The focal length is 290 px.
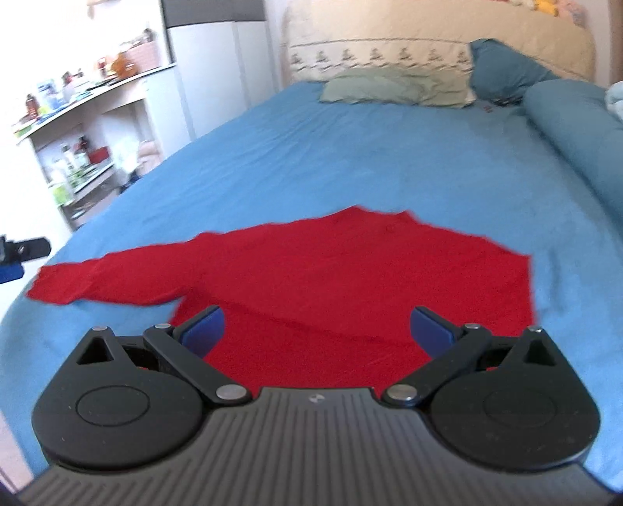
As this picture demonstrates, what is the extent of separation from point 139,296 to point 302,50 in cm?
159.0

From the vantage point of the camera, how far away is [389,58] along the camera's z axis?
1.272 metres

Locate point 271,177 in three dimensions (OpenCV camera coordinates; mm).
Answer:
(-94, -143, 603)

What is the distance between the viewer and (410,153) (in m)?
0.648

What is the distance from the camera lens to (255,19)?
1298mm

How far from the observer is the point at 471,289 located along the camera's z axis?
0.314 meters

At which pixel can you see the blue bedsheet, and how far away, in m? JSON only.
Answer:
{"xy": [350, 155], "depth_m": 0.659}

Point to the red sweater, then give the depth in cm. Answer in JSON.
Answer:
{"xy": [350, 280], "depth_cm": 35.2}

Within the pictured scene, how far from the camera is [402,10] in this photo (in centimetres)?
109.8

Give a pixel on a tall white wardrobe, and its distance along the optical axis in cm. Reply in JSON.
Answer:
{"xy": [218, 65], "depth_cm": 111.5}

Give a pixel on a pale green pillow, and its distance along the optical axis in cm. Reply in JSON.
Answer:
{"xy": [393, 90], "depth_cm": 103.8}

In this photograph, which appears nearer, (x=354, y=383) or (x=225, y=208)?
(x=354, y=383)

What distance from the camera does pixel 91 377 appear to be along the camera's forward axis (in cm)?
5.0

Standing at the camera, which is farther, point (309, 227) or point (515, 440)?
point (309, 227)

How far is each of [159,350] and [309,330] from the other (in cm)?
24.4

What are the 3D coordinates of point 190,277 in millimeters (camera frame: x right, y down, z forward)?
(-177, 46, 381)

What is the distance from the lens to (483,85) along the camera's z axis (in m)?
1.081

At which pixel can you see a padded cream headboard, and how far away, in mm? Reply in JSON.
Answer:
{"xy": [389, 30], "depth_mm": 1185}

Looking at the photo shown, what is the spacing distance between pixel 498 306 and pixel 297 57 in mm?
1662

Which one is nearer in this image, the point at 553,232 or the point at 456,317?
the point at 456,317

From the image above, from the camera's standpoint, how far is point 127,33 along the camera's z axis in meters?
0.718

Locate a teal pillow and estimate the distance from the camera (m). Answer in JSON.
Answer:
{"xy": [502, 65], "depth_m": 0.978}

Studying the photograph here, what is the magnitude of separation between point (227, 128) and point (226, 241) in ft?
2.108
